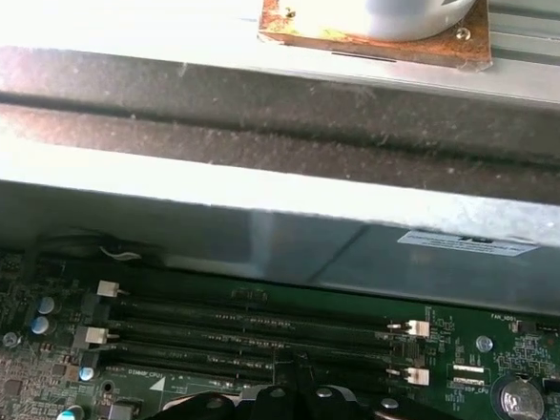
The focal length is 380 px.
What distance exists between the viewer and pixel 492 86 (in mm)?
258

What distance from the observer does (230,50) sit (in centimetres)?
25.7

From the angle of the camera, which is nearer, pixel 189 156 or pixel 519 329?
pixel 189 156

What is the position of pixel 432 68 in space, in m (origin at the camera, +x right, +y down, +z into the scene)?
(0.104, -0.097, 0.259)

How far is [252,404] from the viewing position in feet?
0.328

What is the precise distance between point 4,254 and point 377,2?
0.252 metres

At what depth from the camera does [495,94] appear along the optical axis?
0.257 metres

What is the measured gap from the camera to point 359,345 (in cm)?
18.1

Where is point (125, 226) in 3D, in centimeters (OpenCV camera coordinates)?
(-5.7, 0.6, 13.8)

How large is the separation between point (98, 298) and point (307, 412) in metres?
0.114

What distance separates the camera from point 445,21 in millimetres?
250

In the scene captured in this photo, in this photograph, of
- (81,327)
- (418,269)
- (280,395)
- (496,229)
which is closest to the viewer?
(496,229)

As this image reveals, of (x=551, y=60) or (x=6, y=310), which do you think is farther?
(x=551, y=60)

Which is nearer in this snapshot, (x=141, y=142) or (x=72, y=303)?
(x=141, y=142)

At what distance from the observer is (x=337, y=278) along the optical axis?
0.164 metres

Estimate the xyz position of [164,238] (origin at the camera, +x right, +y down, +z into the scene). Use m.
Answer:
(-0.046, 0.011, 0.148)

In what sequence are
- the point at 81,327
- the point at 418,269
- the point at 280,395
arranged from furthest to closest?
the point at 81,327, the point at 418,269, the point at 280,395

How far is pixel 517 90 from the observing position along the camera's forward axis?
25.8 centimetres

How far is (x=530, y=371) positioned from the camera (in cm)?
18.4

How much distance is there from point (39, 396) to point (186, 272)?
0.283 feet

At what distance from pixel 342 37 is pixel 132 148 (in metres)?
0.241

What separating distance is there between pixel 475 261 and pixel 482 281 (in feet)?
0.107

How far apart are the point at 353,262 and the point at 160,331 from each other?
104 millimetres
